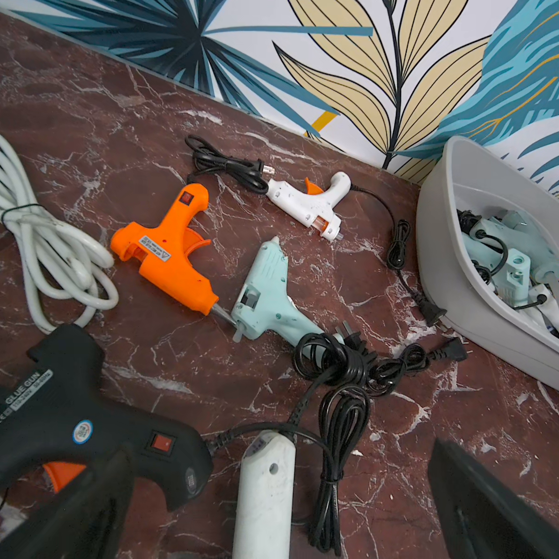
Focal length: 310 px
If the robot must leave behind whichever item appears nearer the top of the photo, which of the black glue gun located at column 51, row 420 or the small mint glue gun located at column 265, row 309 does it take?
the black glue gun
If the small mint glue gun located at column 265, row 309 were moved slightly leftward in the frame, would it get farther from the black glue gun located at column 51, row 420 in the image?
no
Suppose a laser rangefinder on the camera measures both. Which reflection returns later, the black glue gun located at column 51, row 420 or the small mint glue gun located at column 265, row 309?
the small mint glue gun
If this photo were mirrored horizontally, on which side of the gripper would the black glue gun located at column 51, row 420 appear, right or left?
right
